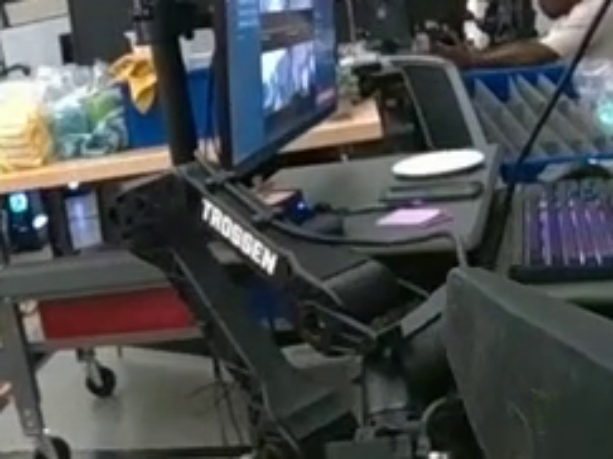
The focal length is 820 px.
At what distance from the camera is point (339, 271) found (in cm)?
63.4

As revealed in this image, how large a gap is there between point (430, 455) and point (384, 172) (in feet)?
4.048

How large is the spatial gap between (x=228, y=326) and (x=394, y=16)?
11.320 ft

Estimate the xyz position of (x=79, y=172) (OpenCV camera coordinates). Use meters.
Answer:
(-0.628, -0.155, 2.198)

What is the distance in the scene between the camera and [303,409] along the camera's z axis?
68.8cm

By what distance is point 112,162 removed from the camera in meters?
2.187

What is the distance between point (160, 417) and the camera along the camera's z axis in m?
2.697

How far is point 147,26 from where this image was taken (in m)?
1.236

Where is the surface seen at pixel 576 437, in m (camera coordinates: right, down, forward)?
(0.027, 0.021, 0.095)

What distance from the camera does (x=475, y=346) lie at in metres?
0.118

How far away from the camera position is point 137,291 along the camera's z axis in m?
2.372

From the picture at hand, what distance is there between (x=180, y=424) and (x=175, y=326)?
0.446 metres

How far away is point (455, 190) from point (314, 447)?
0.901 m

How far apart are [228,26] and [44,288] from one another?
1481mm

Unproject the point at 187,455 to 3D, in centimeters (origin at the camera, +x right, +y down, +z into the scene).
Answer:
(-35.8, 66.7, 245.6)

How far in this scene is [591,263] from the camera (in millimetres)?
1175

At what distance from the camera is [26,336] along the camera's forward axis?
2.509 meters
